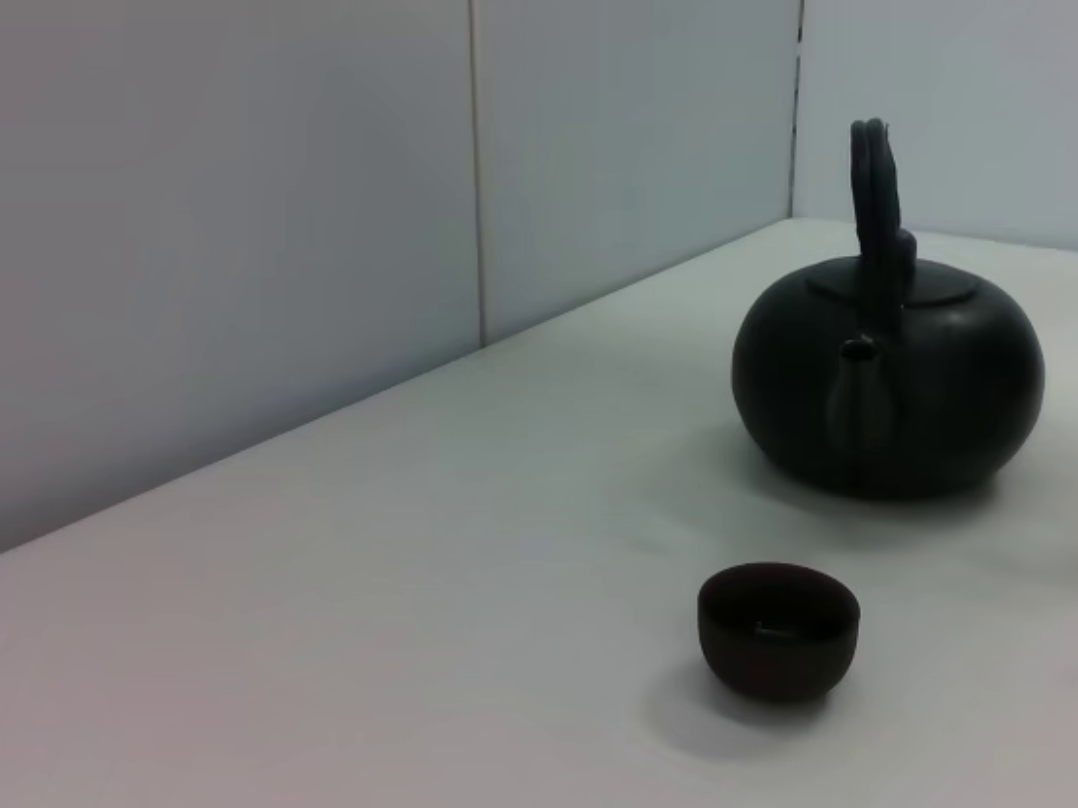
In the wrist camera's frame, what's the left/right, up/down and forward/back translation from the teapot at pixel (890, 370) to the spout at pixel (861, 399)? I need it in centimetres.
left 1.3 cm / down 1.1 cm / back 0.6 cm

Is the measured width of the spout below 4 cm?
yes

